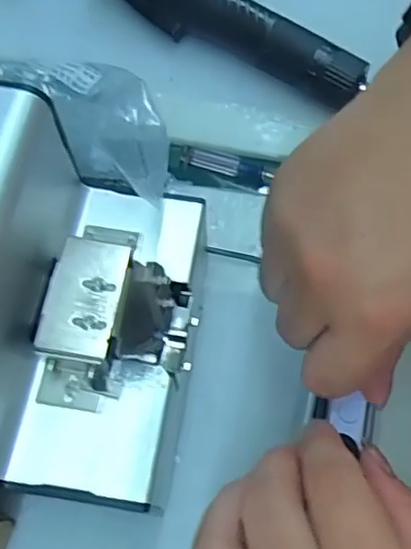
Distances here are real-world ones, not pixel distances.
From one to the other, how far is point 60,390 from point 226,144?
0.632 ft

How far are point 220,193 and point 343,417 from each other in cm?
15.0

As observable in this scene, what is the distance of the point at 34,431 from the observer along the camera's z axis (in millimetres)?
232

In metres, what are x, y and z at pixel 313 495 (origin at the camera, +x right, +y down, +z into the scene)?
(0.036, 0.073, 0.210)

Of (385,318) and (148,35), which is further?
(148,35)

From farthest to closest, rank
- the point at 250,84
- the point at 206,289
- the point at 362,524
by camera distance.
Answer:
1. the point at 250,84
2. the point at 206,289
3. the point at 362,524

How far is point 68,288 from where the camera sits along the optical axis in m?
0.227

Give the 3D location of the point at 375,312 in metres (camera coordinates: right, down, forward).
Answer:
(0.060, 0.013, 0.215)

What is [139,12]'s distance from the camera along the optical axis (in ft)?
1.295

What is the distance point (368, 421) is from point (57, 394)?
127 mm

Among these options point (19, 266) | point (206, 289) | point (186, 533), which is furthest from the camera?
point (206, 289)

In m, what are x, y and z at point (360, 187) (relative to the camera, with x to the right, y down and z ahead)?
(0.057, -0.032, 0.219)

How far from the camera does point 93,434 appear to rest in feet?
0.763

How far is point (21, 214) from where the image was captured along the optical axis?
0.874 ft

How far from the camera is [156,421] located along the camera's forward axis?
235 mm

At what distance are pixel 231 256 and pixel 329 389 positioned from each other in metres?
0.111

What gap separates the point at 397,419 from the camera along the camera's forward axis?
1.008 ft

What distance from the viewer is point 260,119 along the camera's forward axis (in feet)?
1.229

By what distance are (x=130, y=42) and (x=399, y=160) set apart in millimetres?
248

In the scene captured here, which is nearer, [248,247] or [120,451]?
[120,451]

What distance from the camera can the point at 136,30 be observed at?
398mm

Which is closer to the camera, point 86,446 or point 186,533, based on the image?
point 86,446

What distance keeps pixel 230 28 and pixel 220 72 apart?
29 millimetres
